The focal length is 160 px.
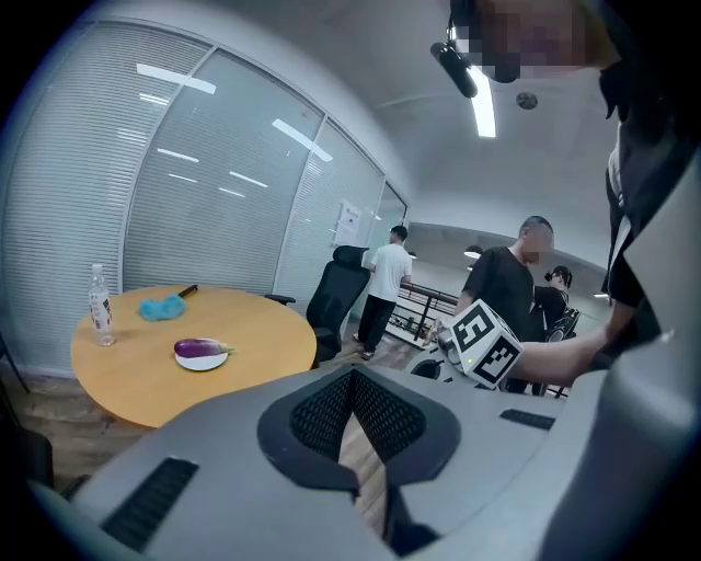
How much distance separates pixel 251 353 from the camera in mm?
471

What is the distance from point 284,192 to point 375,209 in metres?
1.23

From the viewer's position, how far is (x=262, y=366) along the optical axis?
16.98 inches

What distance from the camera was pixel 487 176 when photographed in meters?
2.10

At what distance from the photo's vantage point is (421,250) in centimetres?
378.0

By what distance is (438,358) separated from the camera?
22.6 centimetres

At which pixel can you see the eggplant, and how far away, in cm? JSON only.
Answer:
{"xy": [202, 348], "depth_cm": 35.4}

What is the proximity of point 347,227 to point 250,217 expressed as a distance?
1.01 metres

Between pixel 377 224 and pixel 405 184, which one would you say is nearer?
pixel 377 224

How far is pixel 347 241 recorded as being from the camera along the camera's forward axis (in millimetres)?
1815

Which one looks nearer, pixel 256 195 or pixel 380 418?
pixel 380 418

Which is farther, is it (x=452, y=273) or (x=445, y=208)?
(x=452, y=273)

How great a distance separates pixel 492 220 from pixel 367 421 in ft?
10.41

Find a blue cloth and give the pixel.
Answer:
(162, 309)

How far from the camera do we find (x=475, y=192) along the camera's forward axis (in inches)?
87.77

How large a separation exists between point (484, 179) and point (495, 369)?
3.48 m

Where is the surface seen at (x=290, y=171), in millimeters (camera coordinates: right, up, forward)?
(-468, 858, 1124)

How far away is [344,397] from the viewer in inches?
3.71

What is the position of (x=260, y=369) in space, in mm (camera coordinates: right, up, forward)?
(-263, -261, 414)
